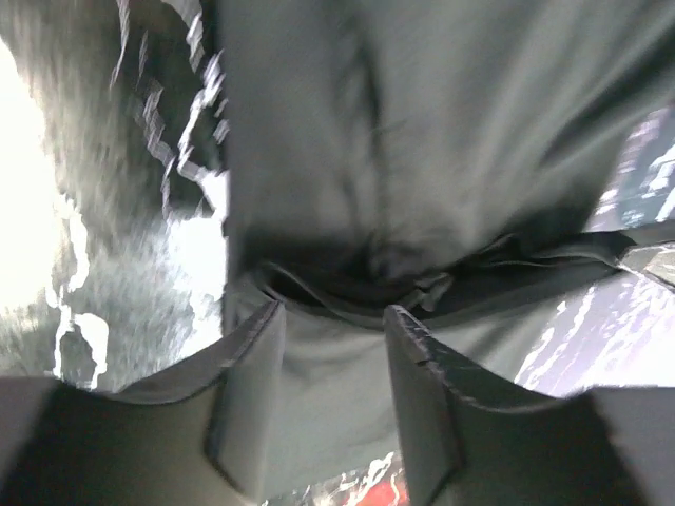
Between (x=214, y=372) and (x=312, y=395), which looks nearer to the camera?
(x=214, y=372)

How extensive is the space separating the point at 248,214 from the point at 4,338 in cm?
10.3

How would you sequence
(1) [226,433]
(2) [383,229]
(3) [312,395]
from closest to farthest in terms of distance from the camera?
1. (1) [226,433]
2. (2) [383,229]
3. (3) [312,395]

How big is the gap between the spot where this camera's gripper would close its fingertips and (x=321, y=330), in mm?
72

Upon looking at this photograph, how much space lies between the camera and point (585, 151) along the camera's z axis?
0.24m

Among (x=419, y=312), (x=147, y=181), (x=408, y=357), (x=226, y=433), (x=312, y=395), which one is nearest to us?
(x=226, y=433)

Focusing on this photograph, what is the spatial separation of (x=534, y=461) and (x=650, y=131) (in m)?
0.31

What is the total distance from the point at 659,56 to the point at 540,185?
0.09 m

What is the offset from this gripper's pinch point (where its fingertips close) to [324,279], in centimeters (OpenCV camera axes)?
(-0.5, -0.8, 5.2)

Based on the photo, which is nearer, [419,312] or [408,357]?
[408,357]

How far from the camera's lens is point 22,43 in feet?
0.37

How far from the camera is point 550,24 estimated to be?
183 millimetres

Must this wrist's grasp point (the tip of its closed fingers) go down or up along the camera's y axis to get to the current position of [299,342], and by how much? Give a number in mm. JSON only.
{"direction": "down", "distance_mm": 26}

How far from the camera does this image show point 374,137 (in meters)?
0.17

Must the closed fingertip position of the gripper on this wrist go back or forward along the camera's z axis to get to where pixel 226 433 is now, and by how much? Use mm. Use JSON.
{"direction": "back", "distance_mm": 89}

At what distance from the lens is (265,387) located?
0.09m

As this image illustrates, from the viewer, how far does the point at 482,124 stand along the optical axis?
197 millimetres

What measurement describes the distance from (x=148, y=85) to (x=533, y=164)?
0.20 m

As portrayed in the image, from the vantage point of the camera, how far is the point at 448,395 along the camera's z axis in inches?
2.66

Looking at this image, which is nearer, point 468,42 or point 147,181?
point 147,181

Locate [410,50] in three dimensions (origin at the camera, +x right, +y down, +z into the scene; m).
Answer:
(0.028, -0.082, 0.161)

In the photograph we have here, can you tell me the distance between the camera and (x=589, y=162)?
0.829ft

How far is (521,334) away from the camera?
0.33 m

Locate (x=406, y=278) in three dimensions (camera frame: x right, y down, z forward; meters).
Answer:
(0.038, 0.012, 0.232)

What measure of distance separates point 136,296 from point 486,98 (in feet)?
0.58

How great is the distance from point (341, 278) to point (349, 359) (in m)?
0.07

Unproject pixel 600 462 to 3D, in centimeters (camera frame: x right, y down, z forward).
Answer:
(2.0, 1.6, 3.1)
